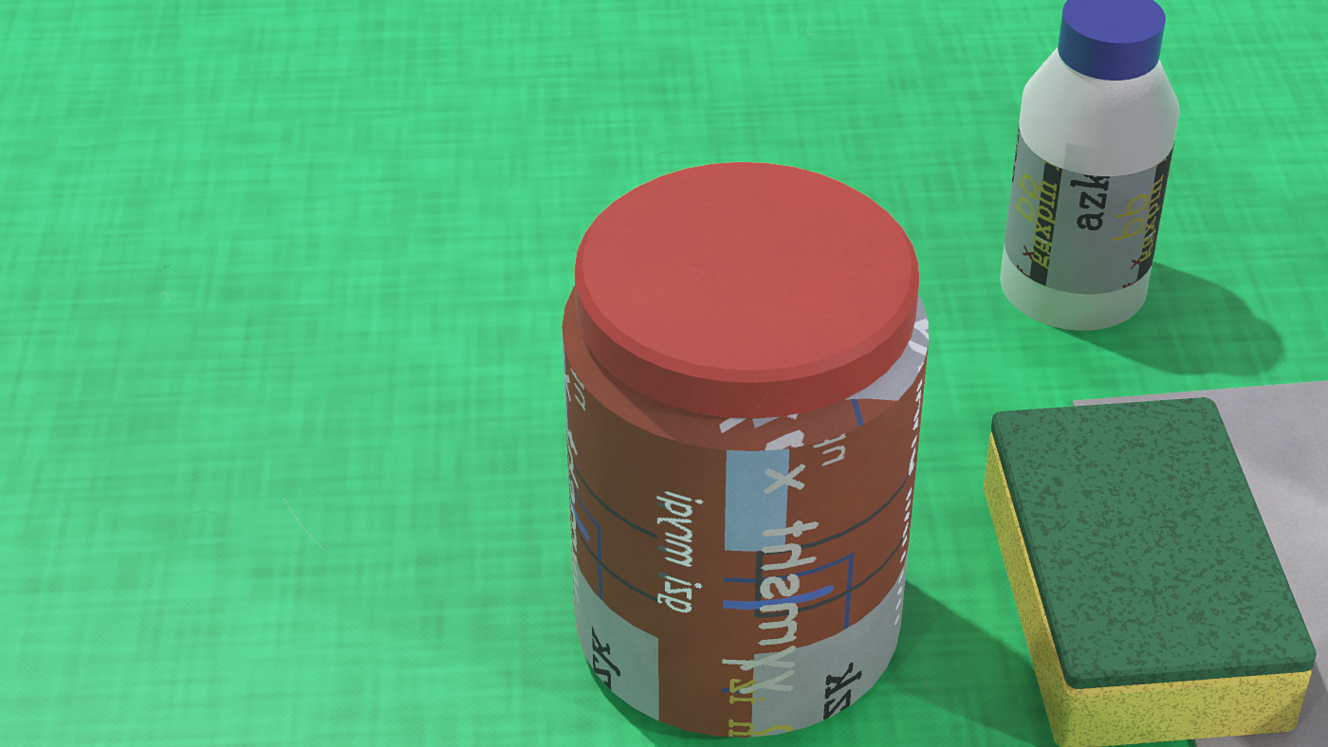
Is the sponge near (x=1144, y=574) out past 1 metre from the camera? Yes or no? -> no
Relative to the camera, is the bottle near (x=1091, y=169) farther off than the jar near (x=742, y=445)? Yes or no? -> yes
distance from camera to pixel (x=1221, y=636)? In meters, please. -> 0.582 metres
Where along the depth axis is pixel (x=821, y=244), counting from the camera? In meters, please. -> 0.547 metres
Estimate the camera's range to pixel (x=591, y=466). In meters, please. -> 0.554 metres
